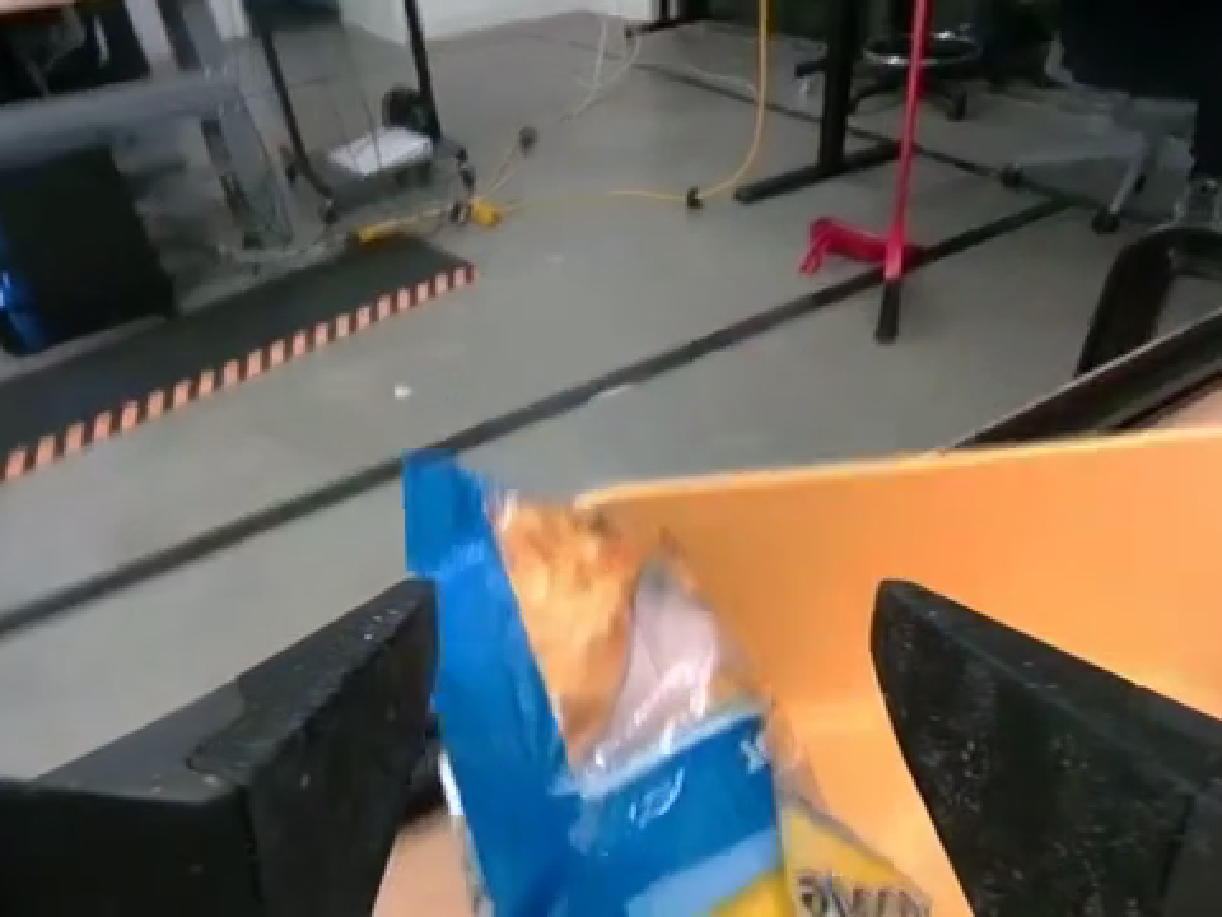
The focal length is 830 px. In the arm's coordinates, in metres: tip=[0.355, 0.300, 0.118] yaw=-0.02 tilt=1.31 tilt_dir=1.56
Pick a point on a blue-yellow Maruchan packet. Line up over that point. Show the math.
Blue-yellow Maruchan packet: pixel (594, 727)
Where the gripper would land: (651, 686)
Error right in the image: about -0.009 m
Error up in the image: about -0.007 m
Image right, in the arm's axes = (cos(yaw), sin(yaw)) = (cos(-0.02), sin(-0.02)) = (1.000, -0.020)
Image up, in the arm's axes = (-sin(yaw), cos(yaw)) = (0.020, 1.000)
Move = error right * image right + error up * image up = -0.009 * (1.000, -0.020) + (-0.007) * (0.020, 1.000) = (-0.009, -0.007) m
Goal = tip + move = (0.355, 0.300) + (-0.009, -0.007) = (0.346, 0.293) m
Length of the move = sqrt((-0.009)^2 + (-0.007)^2) = 0.011 m
Already lined up (within 0.02 m)? 0.011 < 0.02, so yes
